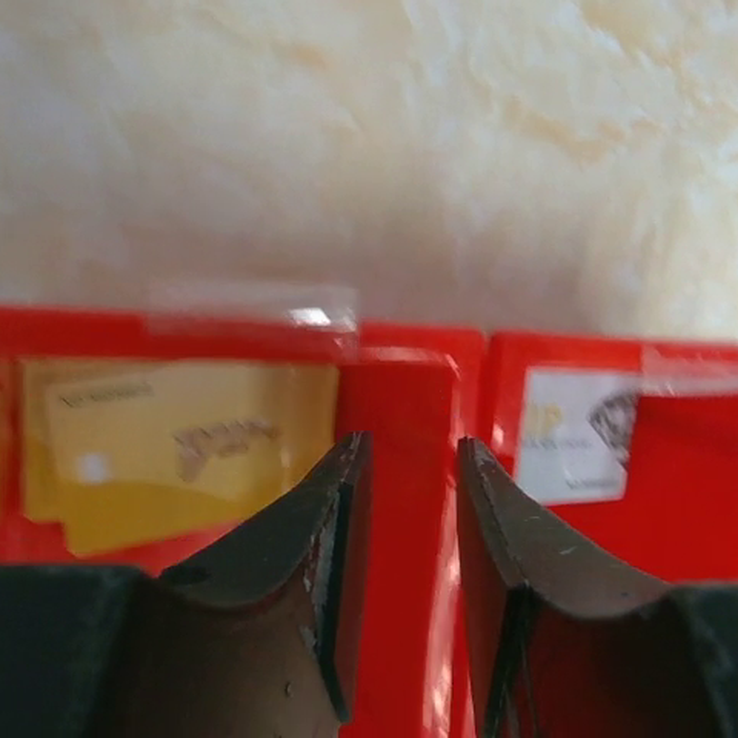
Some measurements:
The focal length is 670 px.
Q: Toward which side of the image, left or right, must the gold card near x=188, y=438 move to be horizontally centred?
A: right
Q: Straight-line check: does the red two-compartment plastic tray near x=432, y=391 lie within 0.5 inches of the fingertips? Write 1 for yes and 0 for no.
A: 0
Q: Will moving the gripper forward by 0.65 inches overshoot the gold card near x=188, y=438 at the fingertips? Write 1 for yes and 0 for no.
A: 0
